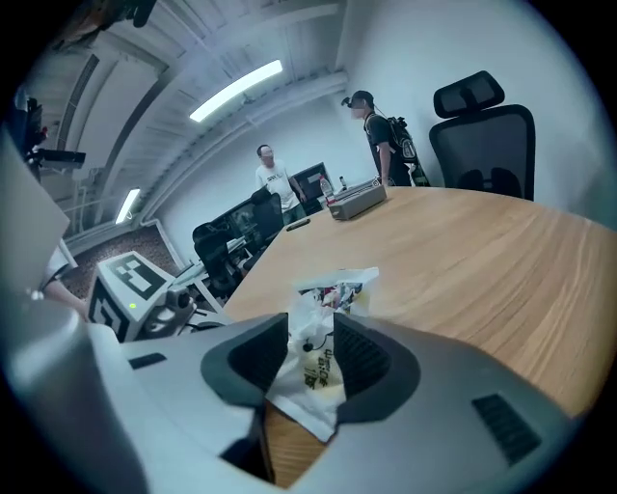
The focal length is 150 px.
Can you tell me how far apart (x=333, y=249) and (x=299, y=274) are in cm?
11.3

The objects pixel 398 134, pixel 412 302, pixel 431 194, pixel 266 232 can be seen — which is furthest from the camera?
pixel 266 232

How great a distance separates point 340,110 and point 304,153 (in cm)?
108.1

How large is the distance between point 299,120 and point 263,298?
10.408 ft

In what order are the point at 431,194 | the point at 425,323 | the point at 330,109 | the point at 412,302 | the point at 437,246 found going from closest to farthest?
the point at 425,323, the point at 412,302, the point at 437,246, the point at 431,194, the point at 330,109

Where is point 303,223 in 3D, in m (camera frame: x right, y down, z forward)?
(-0.032, -0.127, 0.874)

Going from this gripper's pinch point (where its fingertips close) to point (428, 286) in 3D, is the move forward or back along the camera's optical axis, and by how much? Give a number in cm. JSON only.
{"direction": "forward", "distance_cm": 4.7}

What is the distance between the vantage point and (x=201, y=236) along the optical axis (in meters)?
1.351

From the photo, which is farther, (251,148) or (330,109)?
(251,148)

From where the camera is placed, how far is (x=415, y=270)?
7.41 inches

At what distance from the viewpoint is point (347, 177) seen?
2.715 meters

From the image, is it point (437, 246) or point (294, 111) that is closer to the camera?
point (437, 246)

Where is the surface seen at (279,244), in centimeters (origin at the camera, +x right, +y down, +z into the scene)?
(-13.9, 0.1, 68.2)

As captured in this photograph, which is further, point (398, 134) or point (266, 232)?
point (266, 232)

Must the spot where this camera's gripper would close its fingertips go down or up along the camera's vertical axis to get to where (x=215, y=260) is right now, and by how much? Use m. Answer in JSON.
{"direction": "down", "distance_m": 0.137}

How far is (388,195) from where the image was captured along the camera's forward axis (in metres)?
0.636

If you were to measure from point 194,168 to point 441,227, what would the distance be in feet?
11.943

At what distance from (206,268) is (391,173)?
1.988 meters

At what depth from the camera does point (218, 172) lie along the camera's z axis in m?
2.724

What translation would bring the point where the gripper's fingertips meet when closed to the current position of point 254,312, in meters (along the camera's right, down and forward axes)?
(-0.104, 0.085, 0.165)

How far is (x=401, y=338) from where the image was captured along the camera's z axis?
5.9 centimetres

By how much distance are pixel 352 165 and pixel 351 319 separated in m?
3.104

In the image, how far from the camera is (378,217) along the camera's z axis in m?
0.448

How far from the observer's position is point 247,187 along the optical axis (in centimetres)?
287.7

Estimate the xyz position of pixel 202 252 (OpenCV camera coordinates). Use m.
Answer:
(-1.103, 0.083, 1.329)

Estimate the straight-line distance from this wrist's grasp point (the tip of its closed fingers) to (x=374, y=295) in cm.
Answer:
13.2

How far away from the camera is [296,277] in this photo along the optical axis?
33.3 centimetres
